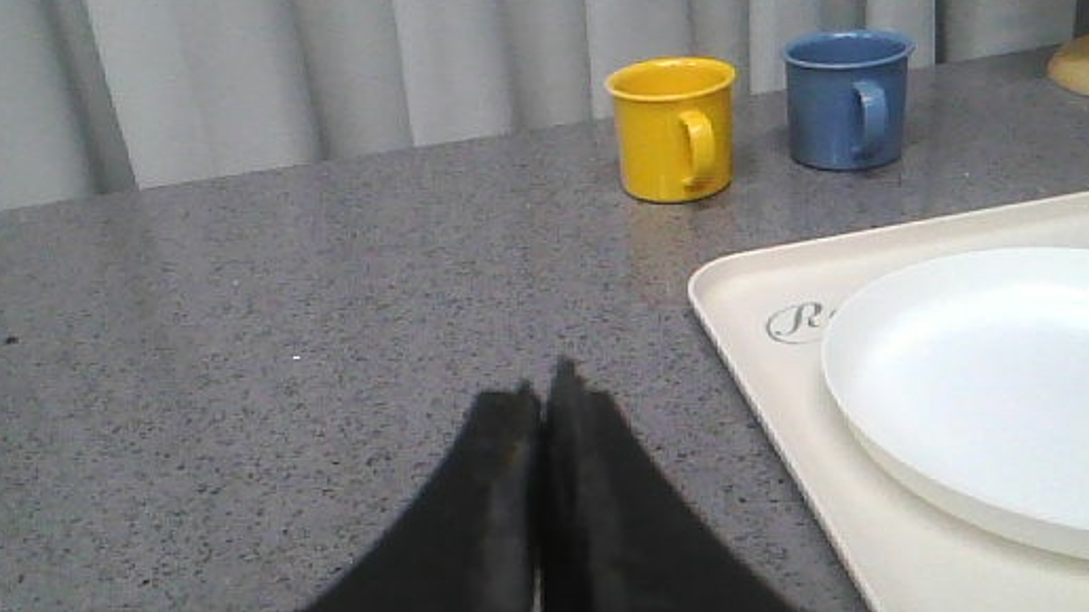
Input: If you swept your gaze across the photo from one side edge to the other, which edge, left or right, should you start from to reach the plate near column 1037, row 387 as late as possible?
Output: Left.
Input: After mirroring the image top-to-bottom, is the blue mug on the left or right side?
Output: Right.
